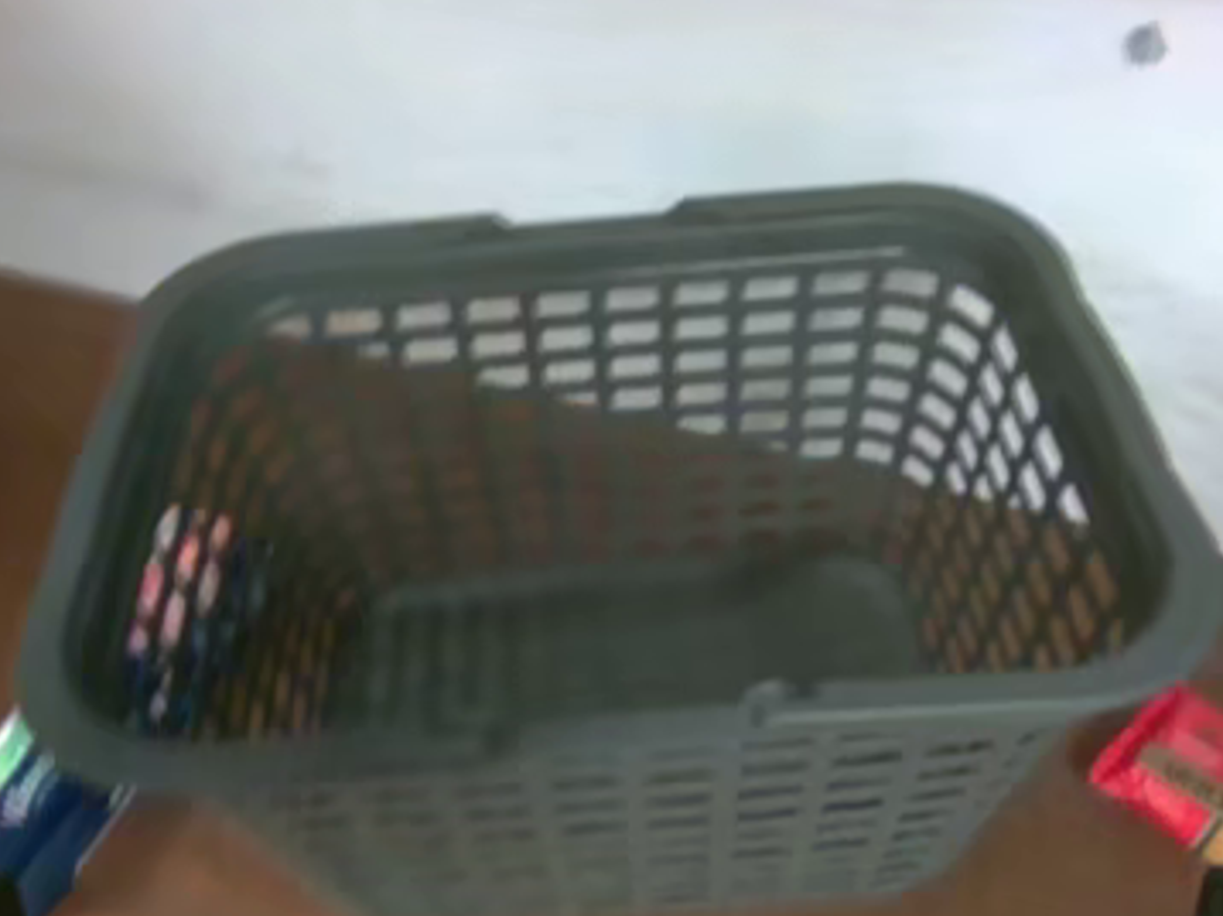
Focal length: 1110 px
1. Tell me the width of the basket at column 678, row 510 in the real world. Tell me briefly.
Looks like 43.1 cm.
